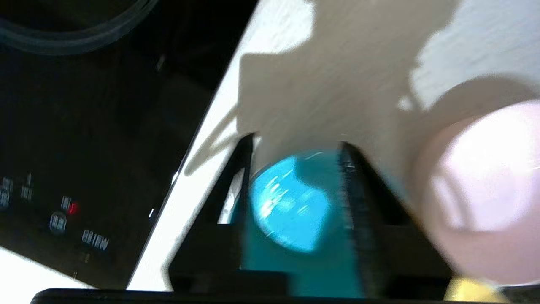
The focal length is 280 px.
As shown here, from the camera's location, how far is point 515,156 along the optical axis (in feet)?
0.659

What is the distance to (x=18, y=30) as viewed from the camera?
0.181m

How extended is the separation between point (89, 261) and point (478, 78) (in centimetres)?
32.3

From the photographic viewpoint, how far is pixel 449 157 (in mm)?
196

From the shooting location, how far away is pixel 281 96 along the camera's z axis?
198 mm

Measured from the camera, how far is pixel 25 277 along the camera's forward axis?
8.60 inches

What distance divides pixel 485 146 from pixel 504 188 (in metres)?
0.037

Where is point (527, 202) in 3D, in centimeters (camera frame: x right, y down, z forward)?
(18.9, 3.2, 20.1)

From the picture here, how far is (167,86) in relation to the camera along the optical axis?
190 mm

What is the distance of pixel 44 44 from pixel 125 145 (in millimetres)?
85

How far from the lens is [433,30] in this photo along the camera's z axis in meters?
0.187

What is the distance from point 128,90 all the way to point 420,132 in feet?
0.695

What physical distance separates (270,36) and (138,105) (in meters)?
0.104

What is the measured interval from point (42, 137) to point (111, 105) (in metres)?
0.056

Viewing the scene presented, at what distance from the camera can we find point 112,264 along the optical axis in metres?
0.216

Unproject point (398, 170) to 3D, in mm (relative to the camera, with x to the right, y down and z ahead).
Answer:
(96, 9, 207)

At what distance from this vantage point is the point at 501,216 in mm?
203

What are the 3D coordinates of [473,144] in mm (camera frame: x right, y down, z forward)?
(146, -10, 196)
